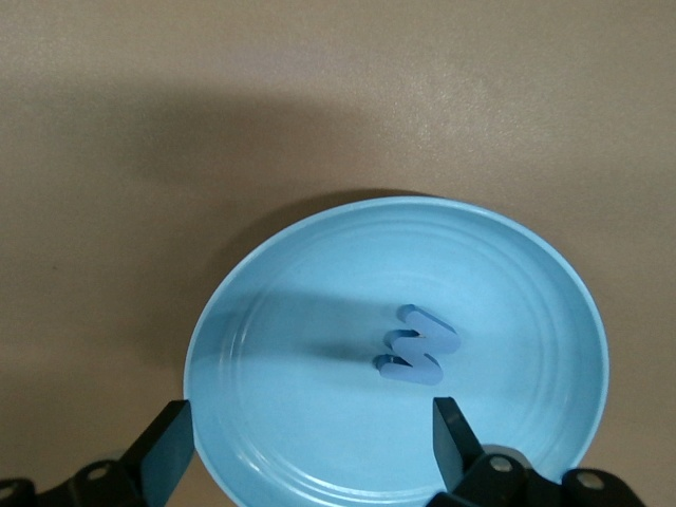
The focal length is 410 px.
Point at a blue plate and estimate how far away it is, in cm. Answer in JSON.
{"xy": [301, 425], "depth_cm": 21.5}
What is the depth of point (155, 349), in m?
0.205
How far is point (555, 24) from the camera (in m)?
0.165
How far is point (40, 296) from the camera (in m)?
0.196
